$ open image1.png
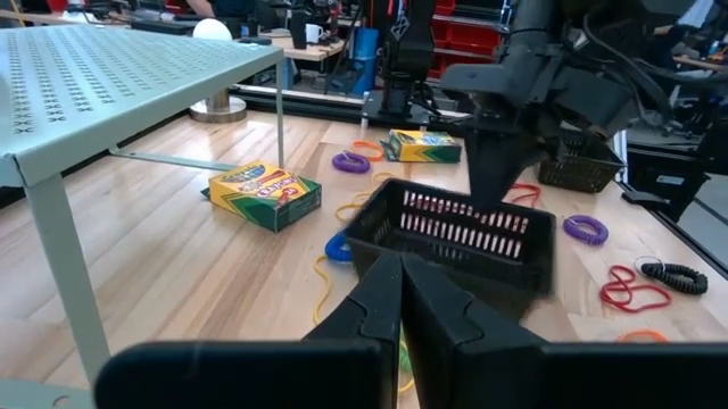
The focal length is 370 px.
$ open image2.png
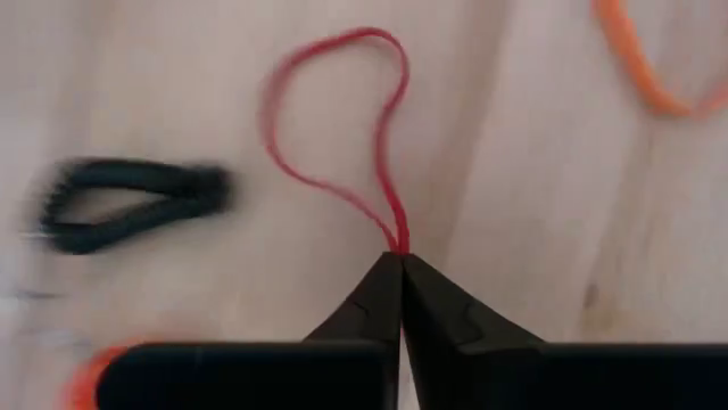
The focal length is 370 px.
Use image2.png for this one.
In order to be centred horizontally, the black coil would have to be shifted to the right.
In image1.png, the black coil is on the right.
